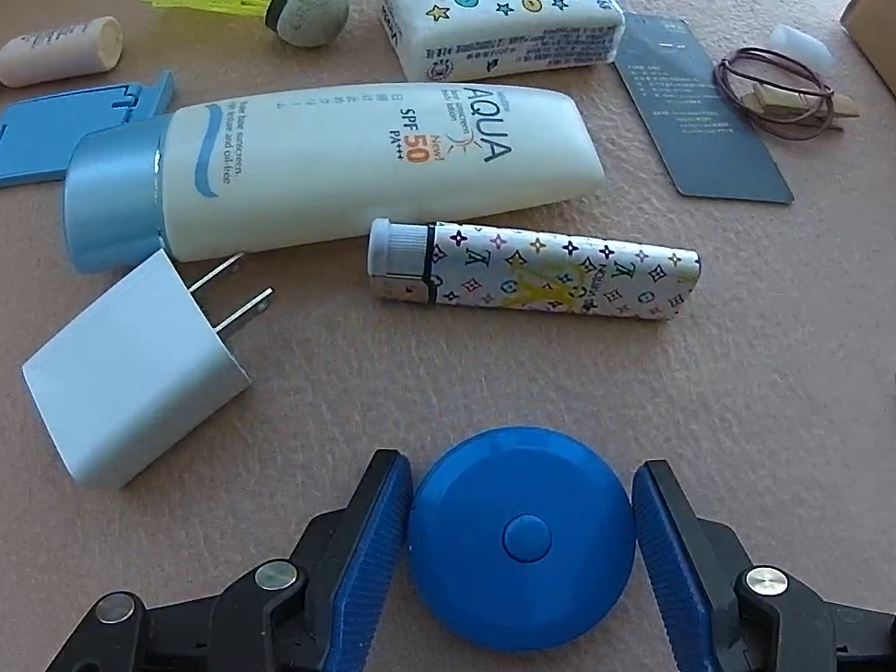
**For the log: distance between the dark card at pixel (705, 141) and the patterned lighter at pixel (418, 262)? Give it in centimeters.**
11.8 cm or so.

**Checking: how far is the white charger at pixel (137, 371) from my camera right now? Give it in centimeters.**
Its depth is about 9.8 cm.

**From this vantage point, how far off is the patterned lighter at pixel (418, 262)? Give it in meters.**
The camera is 0.127 m from the patterned lighter at pixel (418, 262).

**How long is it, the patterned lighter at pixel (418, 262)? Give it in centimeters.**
Around 8.0 cm, longest side.

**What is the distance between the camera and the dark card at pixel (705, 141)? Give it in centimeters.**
Close to 18.8 cm.

